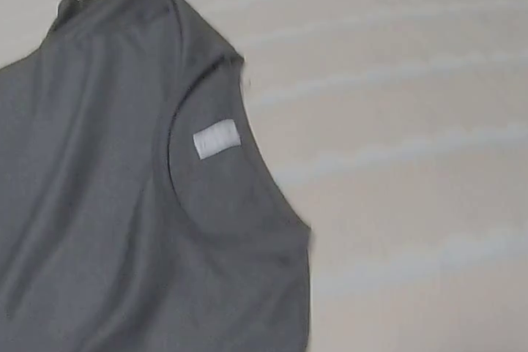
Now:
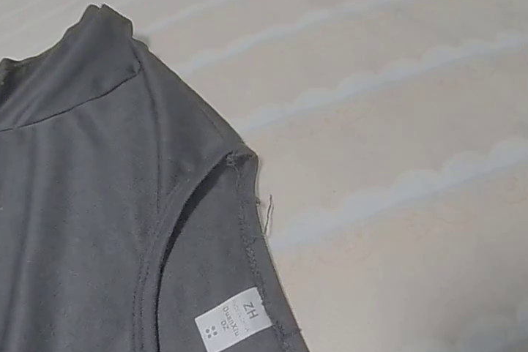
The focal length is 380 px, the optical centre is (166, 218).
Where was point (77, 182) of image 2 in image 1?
[123, 70]
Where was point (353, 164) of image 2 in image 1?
[304, 66]
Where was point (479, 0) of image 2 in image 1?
out of view
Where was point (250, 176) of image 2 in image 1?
[239, 68]
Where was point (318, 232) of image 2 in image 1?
[276, 98]
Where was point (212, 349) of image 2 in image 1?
[203, 151]
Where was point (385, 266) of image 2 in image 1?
[314, 115]
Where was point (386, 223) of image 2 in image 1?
[318, 95]
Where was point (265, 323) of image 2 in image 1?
[237, 138]
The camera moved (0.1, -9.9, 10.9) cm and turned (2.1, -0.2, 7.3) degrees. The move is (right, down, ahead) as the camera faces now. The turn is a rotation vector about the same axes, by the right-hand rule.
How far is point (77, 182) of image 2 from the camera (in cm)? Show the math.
In image 1: (123, 70)
Lens distortion: too large to triangulate
Depth by eye ~ 24.4 cm
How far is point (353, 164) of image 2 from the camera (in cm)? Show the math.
In image 1: (304, 66)
Lens distortion: too large to triangulate
Depth by eye ~ 18.4 cm
